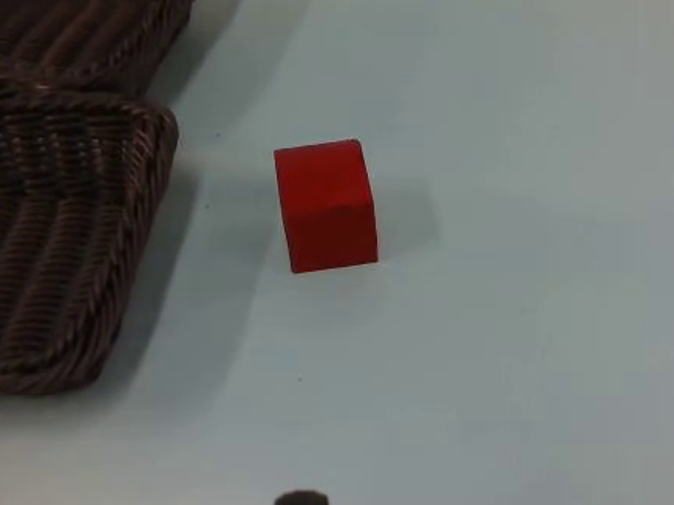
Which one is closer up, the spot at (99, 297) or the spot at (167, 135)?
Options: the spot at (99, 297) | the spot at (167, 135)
the spot at (99, 297)
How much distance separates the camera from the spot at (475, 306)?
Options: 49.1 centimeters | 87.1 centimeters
49.1 centimeters
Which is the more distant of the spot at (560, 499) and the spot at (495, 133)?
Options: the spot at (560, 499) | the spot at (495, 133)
the spot at (495, 133)
